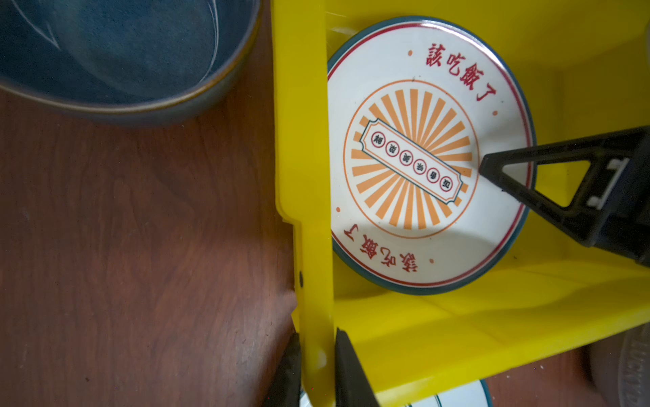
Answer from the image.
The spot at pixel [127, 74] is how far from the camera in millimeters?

146

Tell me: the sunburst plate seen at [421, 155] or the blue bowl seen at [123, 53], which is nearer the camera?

blue bowl

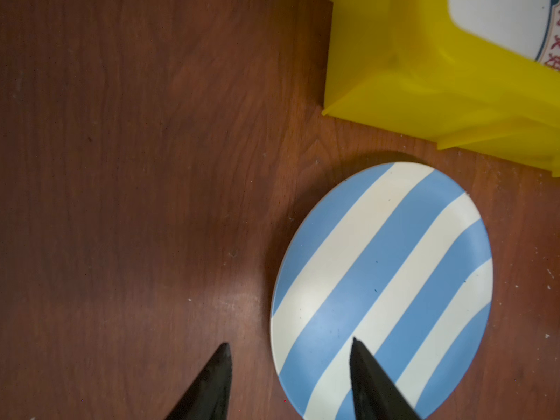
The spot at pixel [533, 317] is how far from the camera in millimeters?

244

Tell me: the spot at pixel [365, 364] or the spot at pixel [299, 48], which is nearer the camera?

spot at pixel [365, 364]

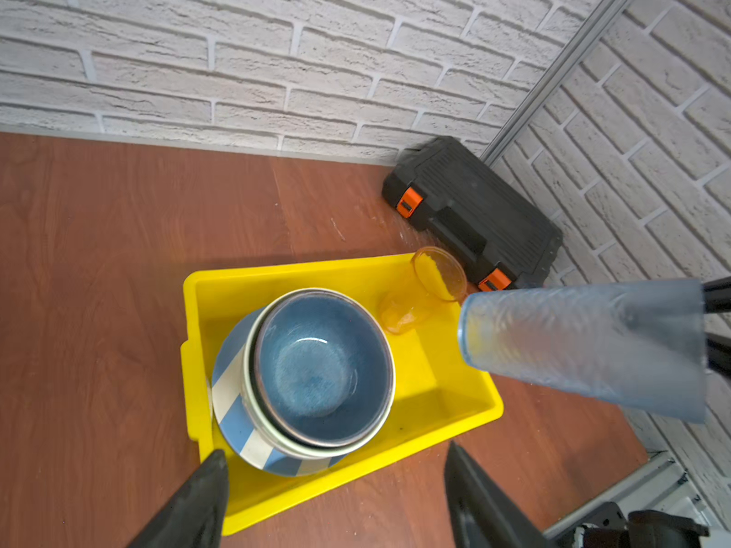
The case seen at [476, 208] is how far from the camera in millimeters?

673

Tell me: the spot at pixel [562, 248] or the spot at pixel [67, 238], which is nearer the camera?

spot at pixel [67, 238]

